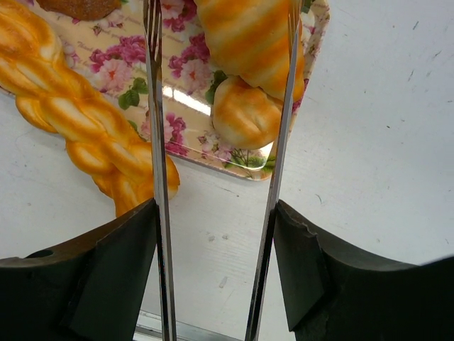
The estimated depth of the pastry at (57, 101) from the camera is 9 inches.
The TCP must translate sideways to align with the tray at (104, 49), by 5 inches left.
The lateral shift required before the jaws line up with the pastry at (57, 101) is 5 inches left.
Measured from the camera, the tray is 11 inches away.
